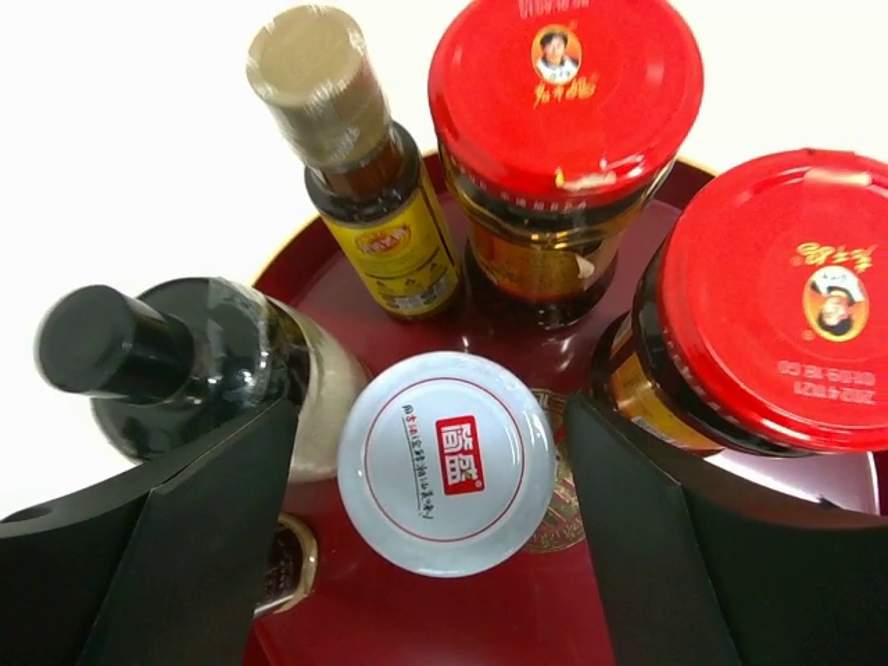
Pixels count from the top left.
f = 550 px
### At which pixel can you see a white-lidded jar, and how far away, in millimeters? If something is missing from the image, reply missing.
column 447, row 465, 150 millimetres

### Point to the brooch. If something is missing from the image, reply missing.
missing

